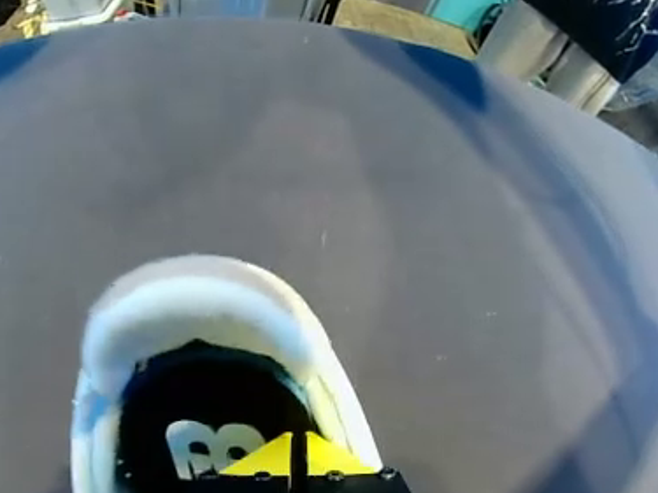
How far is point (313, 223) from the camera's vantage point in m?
0.212

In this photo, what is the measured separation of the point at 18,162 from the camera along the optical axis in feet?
0.580

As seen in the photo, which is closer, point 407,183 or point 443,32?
point 407,183

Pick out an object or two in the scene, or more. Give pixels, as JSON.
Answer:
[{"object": "dark insole", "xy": [202, 435]}, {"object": "white collar", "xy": [183, 300]}]

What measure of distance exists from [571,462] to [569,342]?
0.091 m

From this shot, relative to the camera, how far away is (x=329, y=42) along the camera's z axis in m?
0.298

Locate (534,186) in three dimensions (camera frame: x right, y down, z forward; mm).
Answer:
(183, -58, 294)

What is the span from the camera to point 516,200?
0.907 ft

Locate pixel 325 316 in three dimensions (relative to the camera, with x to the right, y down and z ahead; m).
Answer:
(-0.002, 0.036, 0.190)

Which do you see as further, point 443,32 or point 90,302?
point 443,32

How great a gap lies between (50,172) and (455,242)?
26.5 cm

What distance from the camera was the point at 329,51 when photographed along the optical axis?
291 mm

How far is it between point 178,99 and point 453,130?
214mm

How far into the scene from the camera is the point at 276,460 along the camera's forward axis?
0.088m

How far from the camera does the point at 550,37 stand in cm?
72.8

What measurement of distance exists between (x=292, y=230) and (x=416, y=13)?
234.2 centimetres

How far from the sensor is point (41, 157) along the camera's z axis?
183 millimetres

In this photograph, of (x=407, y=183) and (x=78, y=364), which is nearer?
(x=78, y=364)
